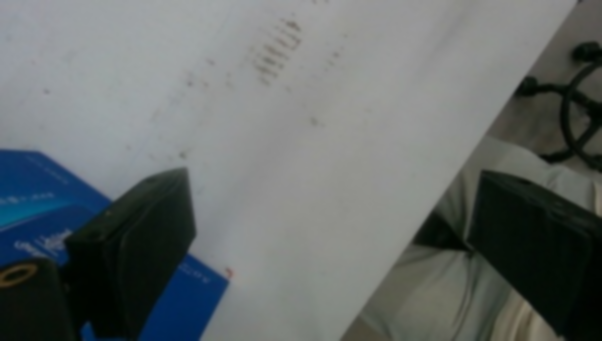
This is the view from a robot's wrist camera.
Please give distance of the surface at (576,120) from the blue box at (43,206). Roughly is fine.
approx. 131 centimetres
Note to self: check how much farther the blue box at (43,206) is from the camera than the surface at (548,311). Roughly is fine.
approx. 17 centimetres
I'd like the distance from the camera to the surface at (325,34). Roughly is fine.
approx. 33 centimetres
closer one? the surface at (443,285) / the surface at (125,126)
the surface at (125,126)
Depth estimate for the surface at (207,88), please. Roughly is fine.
approx. 33 centimetres
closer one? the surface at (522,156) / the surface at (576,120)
the surface at (522,156)
